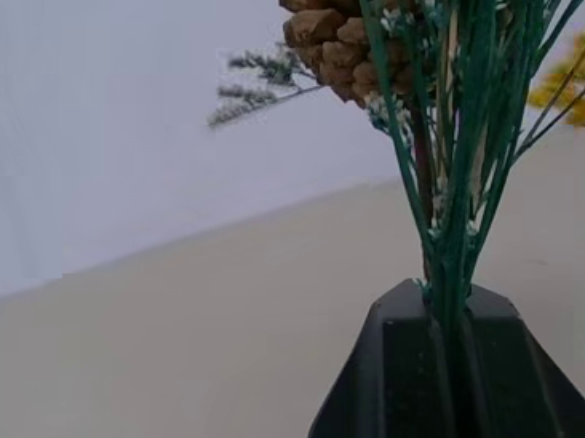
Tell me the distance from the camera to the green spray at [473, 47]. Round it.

about 3in

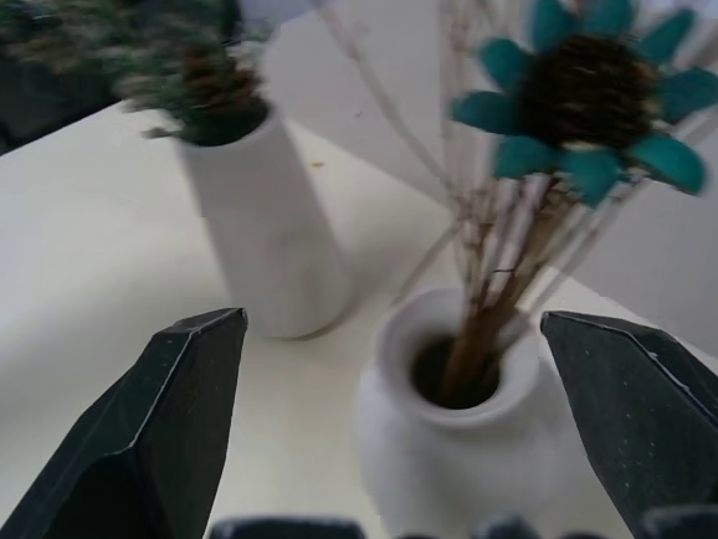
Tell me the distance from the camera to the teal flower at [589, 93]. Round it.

about 4in

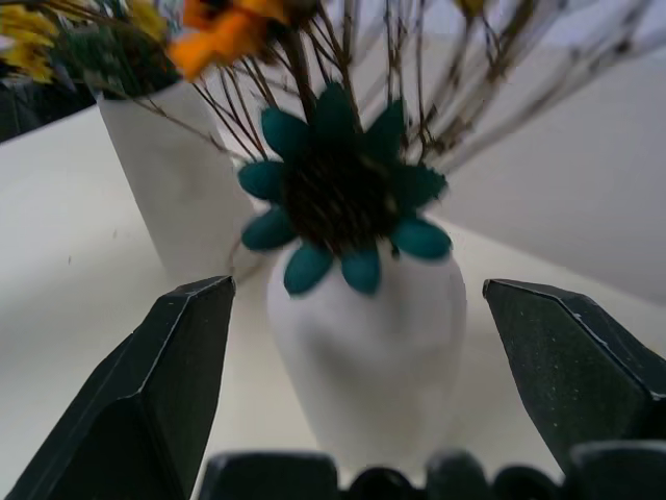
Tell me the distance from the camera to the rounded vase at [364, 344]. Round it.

about 5in

